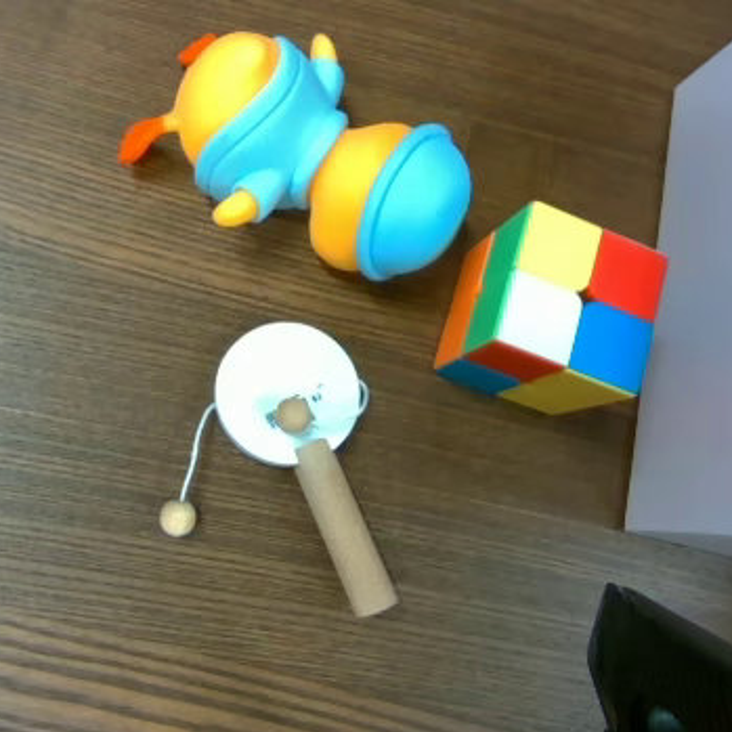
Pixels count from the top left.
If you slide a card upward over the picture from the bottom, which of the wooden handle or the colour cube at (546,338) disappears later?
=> the colour cube
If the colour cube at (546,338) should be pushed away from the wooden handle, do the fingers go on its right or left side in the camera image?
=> left
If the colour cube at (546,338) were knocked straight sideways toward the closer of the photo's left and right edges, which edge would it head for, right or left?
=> right
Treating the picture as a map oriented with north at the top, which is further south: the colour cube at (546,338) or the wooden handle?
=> the wooden handle
